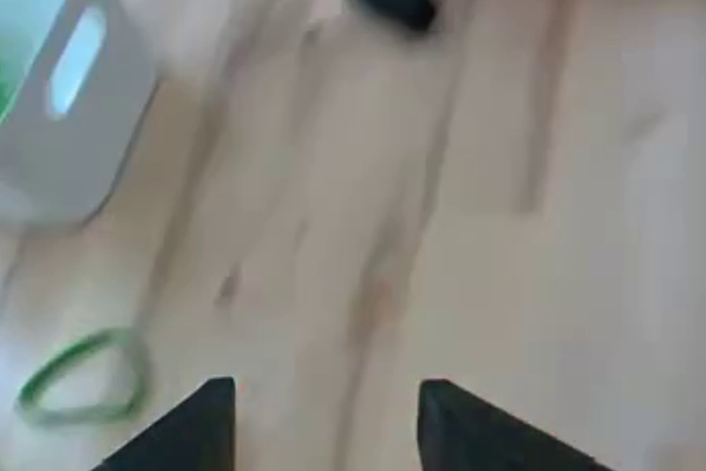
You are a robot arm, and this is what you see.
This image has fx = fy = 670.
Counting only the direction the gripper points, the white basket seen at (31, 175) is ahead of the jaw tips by 22.3cm.
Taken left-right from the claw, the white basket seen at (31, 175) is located 12.5cm to the left.
